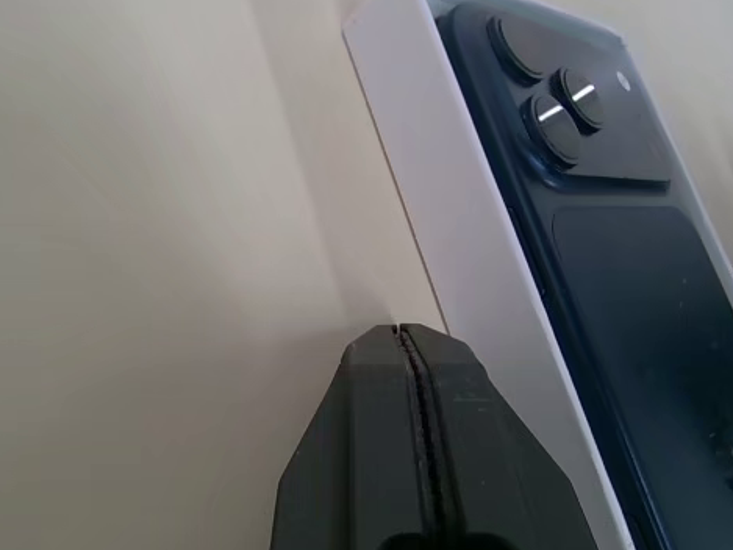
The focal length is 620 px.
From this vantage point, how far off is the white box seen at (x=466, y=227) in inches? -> 4.5 inches
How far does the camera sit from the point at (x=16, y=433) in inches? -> 2.9 inches
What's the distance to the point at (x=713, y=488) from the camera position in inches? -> 4.5 inches
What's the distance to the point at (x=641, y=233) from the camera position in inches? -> 5.4 inches
